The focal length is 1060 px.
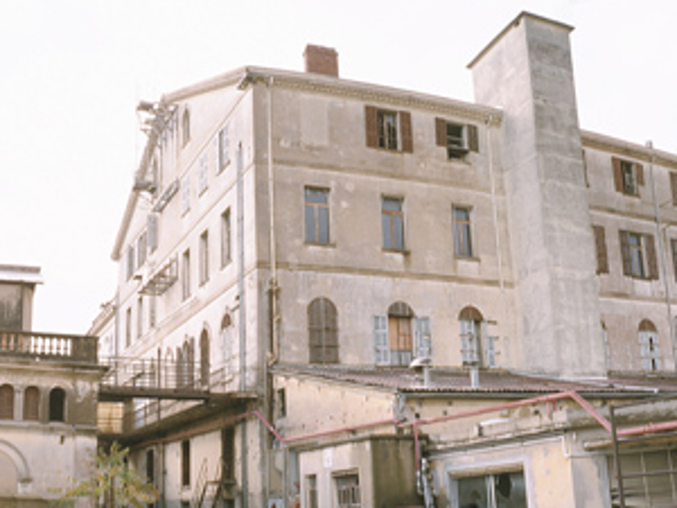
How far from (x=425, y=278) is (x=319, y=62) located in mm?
8135

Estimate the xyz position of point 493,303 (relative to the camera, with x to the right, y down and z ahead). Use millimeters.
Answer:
(4696, 1551, 34737)

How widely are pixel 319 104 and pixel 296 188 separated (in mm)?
2954

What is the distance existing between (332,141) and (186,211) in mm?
7539

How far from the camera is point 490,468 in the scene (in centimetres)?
2166

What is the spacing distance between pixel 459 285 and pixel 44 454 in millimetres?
14069

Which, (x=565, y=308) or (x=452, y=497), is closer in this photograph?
(x=452, y=497)

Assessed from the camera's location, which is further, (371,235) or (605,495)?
(371,235)

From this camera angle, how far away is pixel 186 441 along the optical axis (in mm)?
36061

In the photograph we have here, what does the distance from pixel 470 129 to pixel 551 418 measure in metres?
17.4

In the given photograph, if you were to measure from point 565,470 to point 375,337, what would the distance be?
13.0 m

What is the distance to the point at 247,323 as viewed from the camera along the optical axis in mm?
31218

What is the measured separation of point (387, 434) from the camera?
931 inches

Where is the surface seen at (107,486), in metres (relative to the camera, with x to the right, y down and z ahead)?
(-5.86, 5.96, 26.63)

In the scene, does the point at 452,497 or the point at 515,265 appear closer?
the point at 452,497

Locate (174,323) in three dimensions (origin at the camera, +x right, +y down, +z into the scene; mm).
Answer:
(-5953, 2568, 38576)

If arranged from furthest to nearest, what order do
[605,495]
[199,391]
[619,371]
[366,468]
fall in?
1. [619,371]
2. [199,391]
3. [366,468]
4. [605,495]

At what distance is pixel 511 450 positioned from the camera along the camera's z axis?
21246 mm

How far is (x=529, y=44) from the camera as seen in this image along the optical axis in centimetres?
3572

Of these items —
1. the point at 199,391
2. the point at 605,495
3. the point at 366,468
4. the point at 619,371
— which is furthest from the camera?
the point at 619,371

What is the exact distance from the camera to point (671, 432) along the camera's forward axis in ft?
61.7

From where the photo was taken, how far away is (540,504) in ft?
66.7

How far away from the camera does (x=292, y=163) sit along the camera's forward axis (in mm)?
32562
